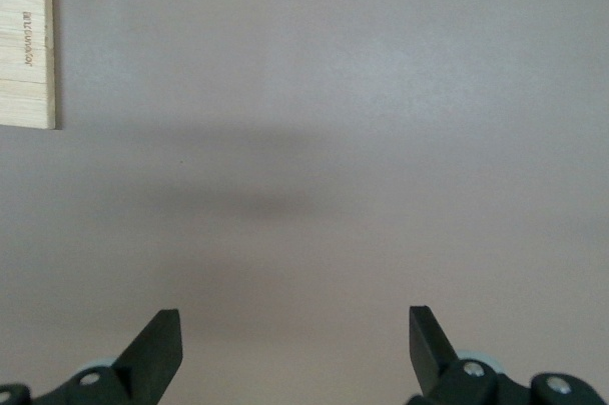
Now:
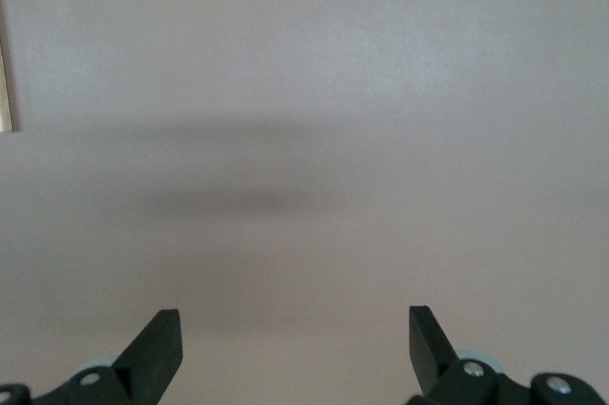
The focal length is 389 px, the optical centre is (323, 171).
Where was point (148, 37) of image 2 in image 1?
[194, 47]
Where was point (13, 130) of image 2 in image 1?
[56, 128]
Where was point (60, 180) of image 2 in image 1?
[95, 179]
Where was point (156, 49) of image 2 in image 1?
[201, 59]
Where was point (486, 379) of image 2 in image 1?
on the gripper
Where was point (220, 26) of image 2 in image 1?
[265, 41]
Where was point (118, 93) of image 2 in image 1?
[160, 99]
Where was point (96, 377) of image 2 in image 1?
on the gripper
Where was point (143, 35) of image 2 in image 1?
[190, 45]
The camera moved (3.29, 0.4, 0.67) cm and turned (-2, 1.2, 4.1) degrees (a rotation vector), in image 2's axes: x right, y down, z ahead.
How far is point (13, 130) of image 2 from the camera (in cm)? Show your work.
In image 1: (56, 128)
Lens distortion: small
With the camera's turn undone = (56, 128) rotated by (2, -1.2, -4.1) degrees = (40, 133)
Disparity in x = 40 - 13 = 27 px
Pixels from centre = 40 - 323 = -283 px
Depth = (focal length * move right - pixels from centre * move ahead) / disparity = (389 * 3.29 - (-283) * 0.67) / 27 = (1279.81 - (-189.61)) / 27 = 1469.42 / 27 = 54.4 cm
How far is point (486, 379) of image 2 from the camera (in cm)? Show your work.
In image 1: it moves with the camera, so can't triangulate
Estimated depth ≈ 9.9 cm
